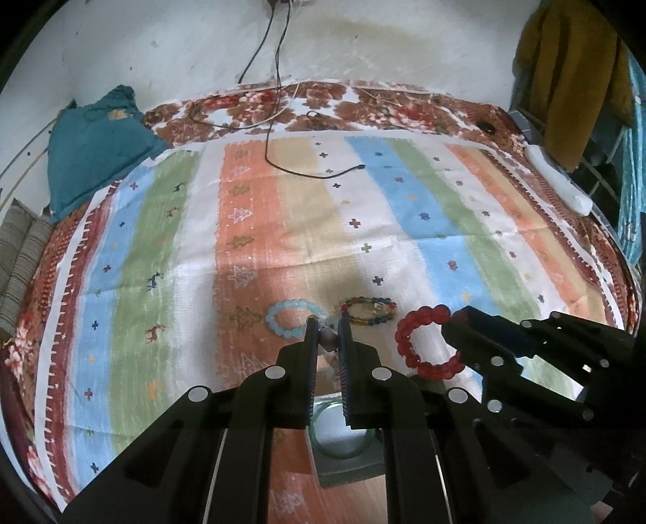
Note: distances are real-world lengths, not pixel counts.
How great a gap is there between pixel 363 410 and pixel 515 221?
2.102 feet

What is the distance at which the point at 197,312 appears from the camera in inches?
11.50

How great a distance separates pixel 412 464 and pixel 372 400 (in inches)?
1.13

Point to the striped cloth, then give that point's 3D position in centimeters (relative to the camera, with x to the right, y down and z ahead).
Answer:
[283,226], at (-7.2, -6.5, 39.8)

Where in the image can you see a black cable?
(316, 177)

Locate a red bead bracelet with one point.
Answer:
[423, 343]

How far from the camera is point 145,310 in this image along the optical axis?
282mm

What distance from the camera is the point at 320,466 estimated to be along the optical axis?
0.659 feet

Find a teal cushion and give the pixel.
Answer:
[93, 141]

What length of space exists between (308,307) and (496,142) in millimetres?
1033

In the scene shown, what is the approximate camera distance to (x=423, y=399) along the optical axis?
65mm

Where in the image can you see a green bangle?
[340,456]

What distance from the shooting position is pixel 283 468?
19.2 centimetres

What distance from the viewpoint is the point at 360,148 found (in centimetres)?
57.3

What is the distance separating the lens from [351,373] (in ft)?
0.270

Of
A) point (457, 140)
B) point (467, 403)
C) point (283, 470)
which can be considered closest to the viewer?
point (467, 403)

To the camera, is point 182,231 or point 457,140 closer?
point 182,231

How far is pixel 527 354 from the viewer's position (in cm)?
10.0

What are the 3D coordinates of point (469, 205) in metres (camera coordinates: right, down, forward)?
(0.324, -0.138, 0.487)

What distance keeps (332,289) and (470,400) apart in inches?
11.06

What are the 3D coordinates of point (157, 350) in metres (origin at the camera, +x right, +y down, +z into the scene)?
(-0.222, 0.110, 0.255)

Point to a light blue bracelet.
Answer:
(293, 321)

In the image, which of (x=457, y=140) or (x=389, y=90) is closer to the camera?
(x=457, y=140)
